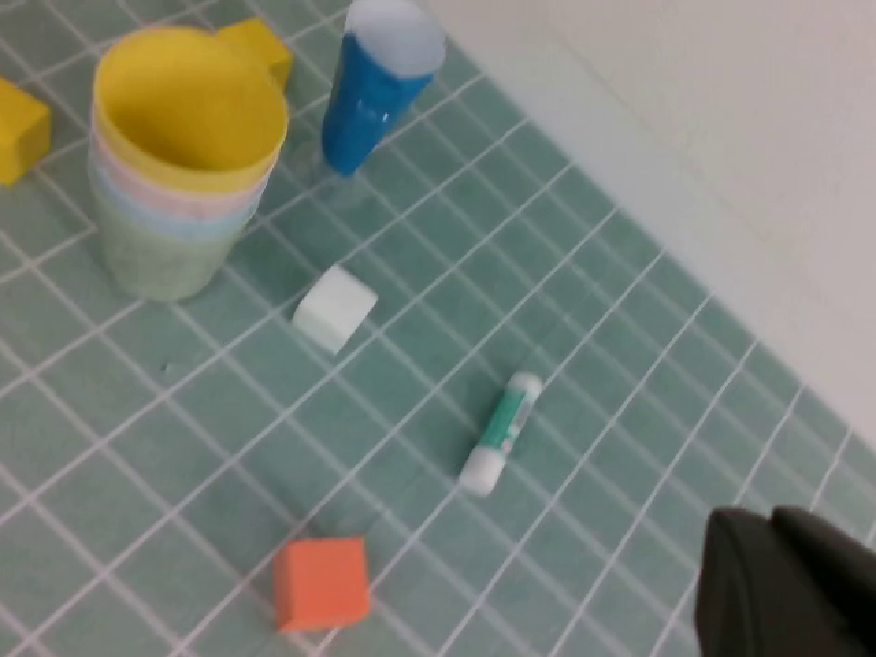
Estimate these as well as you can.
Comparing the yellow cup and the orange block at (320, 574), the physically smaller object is the orange block.
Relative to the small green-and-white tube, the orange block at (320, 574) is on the left in the image.
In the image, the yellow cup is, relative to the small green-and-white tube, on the left.
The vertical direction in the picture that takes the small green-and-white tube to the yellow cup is up.
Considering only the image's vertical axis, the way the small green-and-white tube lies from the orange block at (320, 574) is up.
